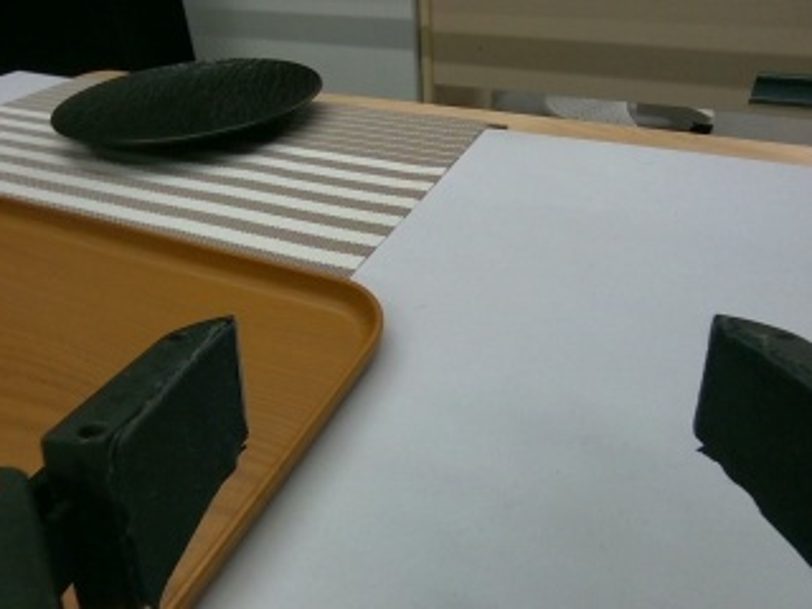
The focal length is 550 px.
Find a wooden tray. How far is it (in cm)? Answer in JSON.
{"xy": [36, 290], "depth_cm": 26.4}
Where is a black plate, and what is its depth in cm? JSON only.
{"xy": [186, 102], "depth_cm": 46.8}
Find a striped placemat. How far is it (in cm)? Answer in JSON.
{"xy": [298, 199], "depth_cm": 33.9}
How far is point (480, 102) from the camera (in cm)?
154.6
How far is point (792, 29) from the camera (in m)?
1.127
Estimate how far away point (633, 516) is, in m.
0.166
